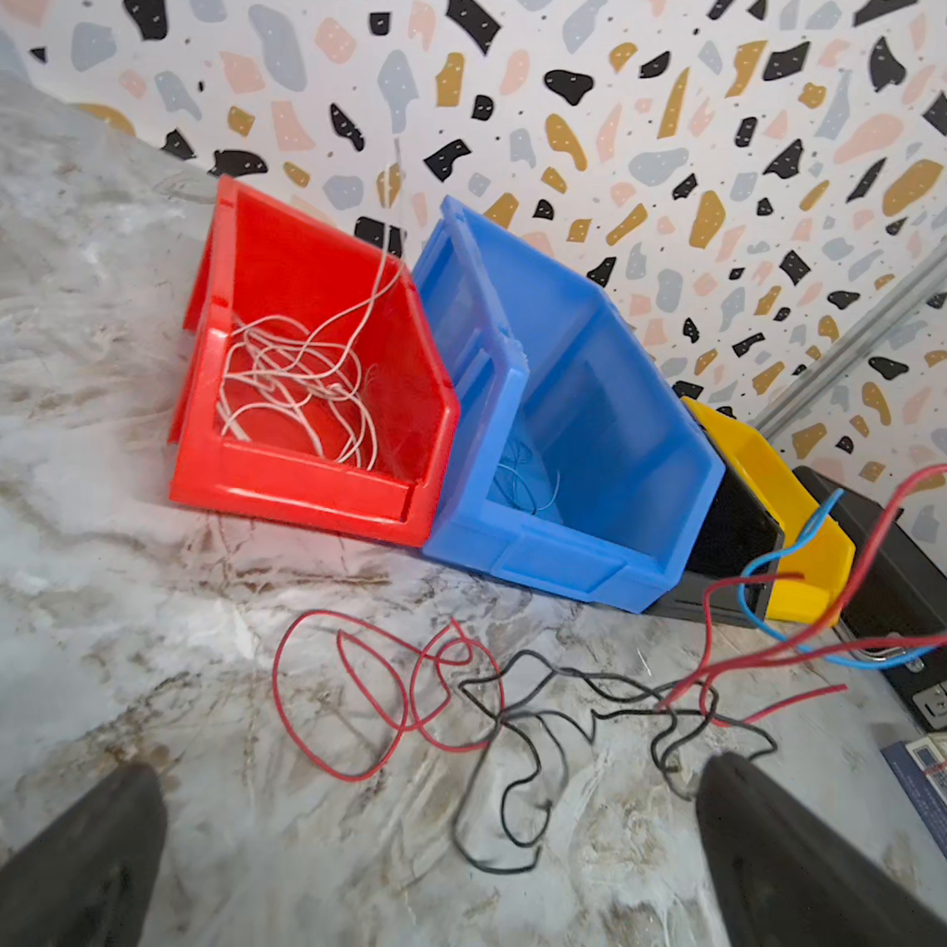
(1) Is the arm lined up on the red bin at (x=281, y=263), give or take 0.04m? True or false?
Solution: false
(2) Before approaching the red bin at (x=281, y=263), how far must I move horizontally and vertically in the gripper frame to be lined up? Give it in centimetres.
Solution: left: 9.0cm, up: 3.9cm
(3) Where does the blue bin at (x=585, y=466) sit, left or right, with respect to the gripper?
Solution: right
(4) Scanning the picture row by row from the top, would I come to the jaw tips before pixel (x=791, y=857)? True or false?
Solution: true
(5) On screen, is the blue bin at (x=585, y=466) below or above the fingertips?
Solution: above
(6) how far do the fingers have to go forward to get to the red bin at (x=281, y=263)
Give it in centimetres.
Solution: 29.2cm
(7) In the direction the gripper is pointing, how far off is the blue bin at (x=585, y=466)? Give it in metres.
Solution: 0.293m
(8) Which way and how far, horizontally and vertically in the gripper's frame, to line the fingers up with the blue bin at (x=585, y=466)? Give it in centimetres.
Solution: right: 11.1cm, down: 9.2cm
